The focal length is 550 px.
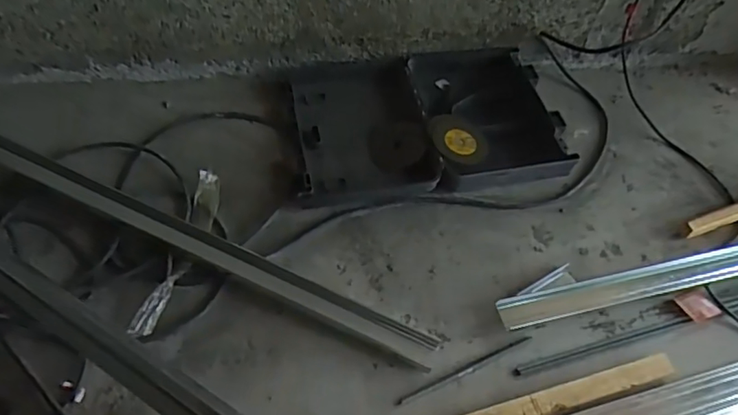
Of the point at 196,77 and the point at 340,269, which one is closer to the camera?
the point at 340,269

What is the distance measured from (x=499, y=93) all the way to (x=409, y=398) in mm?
594

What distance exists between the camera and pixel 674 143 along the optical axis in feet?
3.477

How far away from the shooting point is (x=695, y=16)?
1.111 m

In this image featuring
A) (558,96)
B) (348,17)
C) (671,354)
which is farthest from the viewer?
(558,96)

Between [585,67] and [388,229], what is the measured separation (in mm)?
602

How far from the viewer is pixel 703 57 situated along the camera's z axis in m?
1.220

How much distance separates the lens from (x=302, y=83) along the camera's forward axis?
3.519 ft

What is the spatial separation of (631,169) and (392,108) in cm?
46.2

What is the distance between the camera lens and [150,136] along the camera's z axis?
992 mm

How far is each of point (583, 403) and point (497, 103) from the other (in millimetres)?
545

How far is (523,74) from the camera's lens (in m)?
1.069

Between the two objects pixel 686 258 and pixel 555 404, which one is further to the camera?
pixel 686 258

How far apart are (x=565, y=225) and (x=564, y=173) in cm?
9.7

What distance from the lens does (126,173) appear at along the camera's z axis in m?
0.933

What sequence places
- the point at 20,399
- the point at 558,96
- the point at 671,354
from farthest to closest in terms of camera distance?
the point at 558,96
the point at 671,354
the point at 20,399

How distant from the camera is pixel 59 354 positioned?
740 mm

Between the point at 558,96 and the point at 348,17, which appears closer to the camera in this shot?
the point at 348,17

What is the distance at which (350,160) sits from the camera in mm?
983

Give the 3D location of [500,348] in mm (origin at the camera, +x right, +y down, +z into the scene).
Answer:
(195, 209, 816)

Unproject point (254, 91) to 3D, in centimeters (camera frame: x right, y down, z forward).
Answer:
(-22.4, -22.6, 107.7)

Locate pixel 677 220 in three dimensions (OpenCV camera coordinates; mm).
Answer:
(543, 22, 969)

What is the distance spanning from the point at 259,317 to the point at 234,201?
20.8 cm
